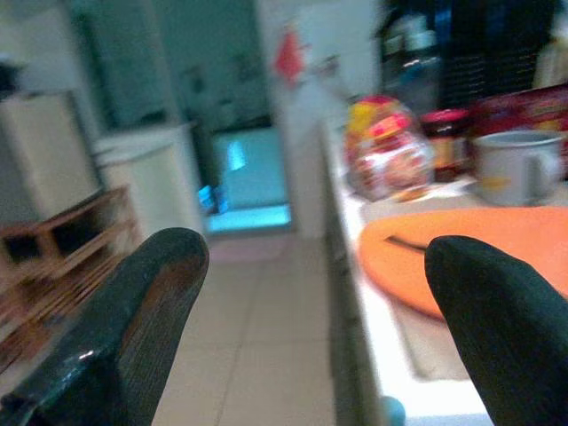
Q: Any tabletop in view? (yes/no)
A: Yes
